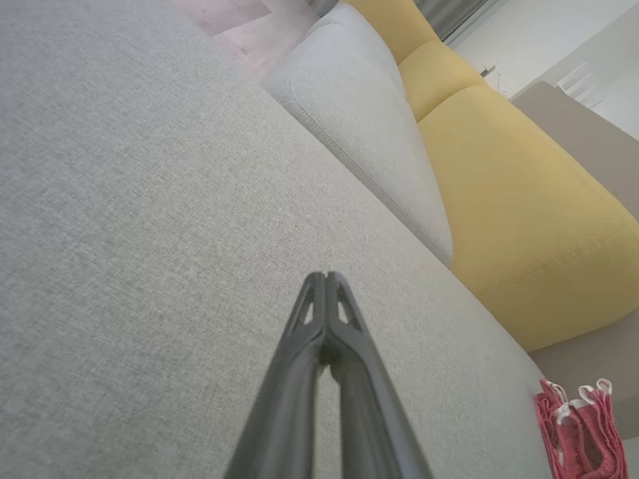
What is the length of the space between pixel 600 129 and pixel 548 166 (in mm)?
599

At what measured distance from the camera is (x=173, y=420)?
139mm

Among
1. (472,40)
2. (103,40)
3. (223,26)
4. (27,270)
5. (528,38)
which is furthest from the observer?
(472,40)

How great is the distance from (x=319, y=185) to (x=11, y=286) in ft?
0.846

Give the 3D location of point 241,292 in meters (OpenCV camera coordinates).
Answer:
(-0.047, 0.032, 0.196)

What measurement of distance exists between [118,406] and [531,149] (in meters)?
1.089

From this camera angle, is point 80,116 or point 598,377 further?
point 598,377

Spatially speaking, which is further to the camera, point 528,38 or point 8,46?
point 528,38

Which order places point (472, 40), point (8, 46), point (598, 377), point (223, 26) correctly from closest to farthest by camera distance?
point (8, 46), point (598, 377), point (223, 26), point (472, 40)

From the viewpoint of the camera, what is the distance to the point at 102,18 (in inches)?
9.93

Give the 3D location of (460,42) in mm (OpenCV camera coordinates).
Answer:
(1221, -1706, 2816)

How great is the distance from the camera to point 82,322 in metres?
0.134

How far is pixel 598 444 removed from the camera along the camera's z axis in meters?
0.363

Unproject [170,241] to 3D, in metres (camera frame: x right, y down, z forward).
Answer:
(-0.083, 0.001, 0.181)

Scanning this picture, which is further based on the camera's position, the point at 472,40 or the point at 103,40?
the point at 472,40

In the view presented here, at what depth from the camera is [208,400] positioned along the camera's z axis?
0.503 feet

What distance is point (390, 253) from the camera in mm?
370

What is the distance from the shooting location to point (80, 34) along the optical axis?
0.737 ft

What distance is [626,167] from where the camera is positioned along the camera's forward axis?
0.988 metres

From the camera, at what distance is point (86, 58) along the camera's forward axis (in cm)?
21.4

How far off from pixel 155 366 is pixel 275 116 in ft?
0.992

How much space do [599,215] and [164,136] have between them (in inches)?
31.87

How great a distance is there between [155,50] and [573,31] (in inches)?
87.51
